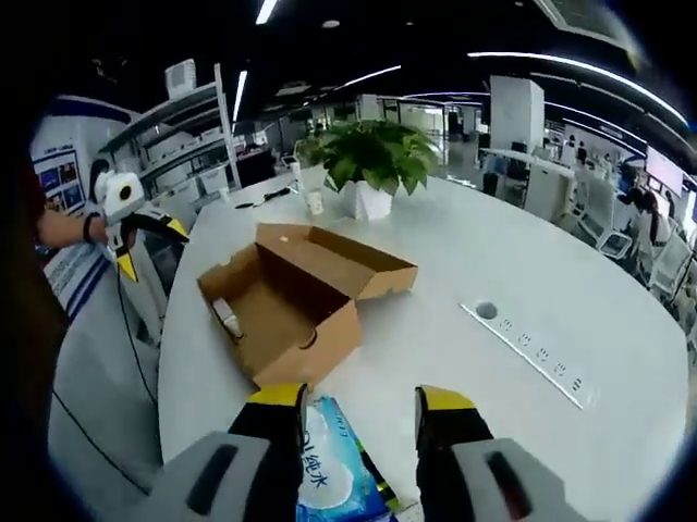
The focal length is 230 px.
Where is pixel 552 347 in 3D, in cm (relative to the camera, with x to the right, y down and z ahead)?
(31.3, 11.1, 26.4)

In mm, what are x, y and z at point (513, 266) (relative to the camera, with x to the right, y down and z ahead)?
(345, -28, 434)

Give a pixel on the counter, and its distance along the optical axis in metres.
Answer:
[523, 294], 0.366 metres

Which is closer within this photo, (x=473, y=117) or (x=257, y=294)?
(x=257, y=294)

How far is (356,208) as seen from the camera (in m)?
0.649

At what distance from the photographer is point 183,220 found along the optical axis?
90.6cm

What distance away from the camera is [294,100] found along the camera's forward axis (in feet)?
14.651

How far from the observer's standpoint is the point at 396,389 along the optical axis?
26.7 centimetres

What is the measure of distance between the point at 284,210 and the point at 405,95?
6.137m

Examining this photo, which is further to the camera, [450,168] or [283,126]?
[283,126]

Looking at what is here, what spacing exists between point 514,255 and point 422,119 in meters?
6.093

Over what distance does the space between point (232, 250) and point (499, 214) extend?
87.1 cm

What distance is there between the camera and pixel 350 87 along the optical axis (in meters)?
4.550

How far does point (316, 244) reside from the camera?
1.746 feet

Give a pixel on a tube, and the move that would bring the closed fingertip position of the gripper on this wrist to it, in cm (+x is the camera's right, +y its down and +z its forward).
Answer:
[229,319], offset (-24.1, 1.4, 22.3)

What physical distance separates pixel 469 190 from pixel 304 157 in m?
0.693

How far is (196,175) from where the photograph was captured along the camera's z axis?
64.65 inches

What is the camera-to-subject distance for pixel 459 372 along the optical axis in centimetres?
27.3

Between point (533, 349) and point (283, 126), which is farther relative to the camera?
point (283, 126)
